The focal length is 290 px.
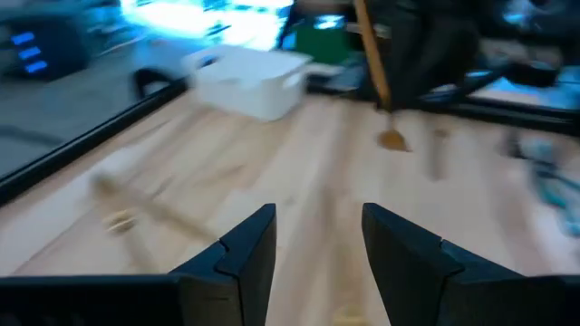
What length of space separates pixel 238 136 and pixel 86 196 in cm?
21.8

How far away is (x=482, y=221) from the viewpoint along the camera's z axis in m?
0.34

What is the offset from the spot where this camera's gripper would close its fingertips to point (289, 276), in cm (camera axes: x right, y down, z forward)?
(-1.3, 8.4, 16.2)

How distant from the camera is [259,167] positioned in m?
0.41

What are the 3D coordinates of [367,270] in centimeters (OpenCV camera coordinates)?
(7.1, 10.0, 28.0)

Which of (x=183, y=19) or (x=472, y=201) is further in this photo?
(x=183, y=19)

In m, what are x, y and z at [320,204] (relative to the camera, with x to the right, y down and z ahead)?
(0.033, 0.046, 0.351)

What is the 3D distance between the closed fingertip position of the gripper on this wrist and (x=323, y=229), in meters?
0.22

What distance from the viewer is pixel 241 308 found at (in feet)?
0.20

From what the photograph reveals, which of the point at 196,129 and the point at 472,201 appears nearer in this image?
the point at 472,201

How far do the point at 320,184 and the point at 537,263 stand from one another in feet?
0.79

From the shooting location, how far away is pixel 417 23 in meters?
0.21

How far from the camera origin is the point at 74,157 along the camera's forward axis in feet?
1.32

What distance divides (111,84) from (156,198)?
113.37 inches

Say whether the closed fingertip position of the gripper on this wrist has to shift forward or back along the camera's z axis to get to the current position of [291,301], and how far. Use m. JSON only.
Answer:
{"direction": "forward", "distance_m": 0.144}

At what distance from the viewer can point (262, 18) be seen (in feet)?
12.19

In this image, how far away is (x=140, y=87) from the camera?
579 mm

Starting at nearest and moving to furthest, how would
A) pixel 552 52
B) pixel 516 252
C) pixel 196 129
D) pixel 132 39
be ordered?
1. pixel 552 52
2. pixel 516 252
3. pixel 196 129
4. pixel 132 39

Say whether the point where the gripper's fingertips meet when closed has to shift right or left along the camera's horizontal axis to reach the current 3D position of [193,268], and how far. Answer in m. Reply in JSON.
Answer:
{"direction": "left", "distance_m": 0.031}

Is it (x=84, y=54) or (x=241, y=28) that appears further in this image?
(x=241, y=28)

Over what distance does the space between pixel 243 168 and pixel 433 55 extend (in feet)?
0.88

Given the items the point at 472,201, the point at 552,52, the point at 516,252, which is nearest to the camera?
the point at 552,52

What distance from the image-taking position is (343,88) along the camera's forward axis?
1.942 ft

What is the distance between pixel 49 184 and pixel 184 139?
17.7 centimetres

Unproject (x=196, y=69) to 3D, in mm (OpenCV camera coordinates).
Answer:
(-176, -176, 534)

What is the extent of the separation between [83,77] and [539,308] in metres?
3.56

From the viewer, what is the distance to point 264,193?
364mm
